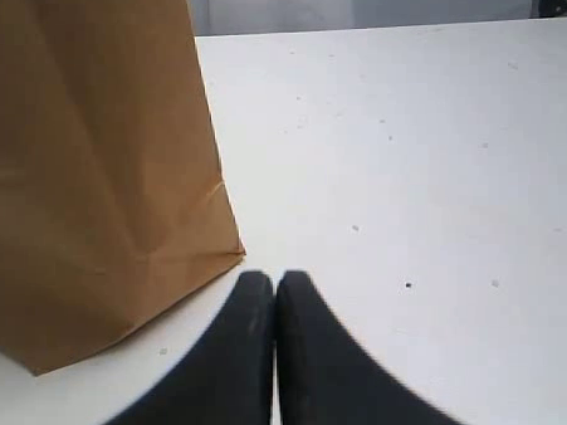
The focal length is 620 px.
The camera is separated from the surface at (430, 307) by 35.3 centimetres.
The distance between the lens and the surface at (538, 151) is 46.6 centimetres.
From the viewpoint of this photo, the surface at (529, 24) is 64.6 centimetres away.
The camera sees the surface at (542, 125) at a depth of 49.5 centimetres.
